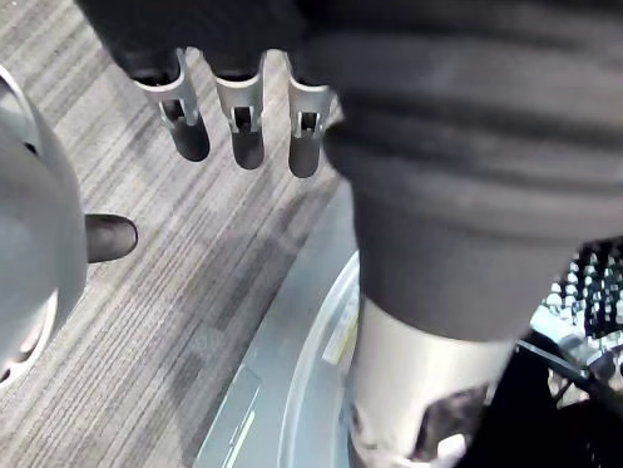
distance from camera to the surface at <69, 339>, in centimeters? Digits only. 51.5
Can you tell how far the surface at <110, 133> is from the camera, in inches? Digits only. 21.6
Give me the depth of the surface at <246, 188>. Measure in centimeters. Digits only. 61.7
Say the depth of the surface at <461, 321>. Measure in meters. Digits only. 0.063
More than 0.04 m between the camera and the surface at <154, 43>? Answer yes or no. yes
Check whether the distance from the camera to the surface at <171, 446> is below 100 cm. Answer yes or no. yes
